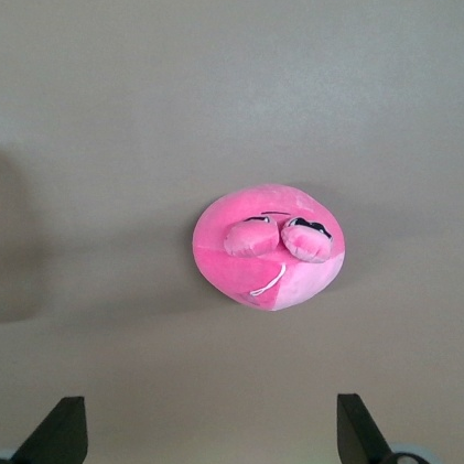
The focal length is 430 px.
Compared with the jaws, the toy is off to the right.
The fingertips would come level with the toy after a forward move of 10.2 inches.
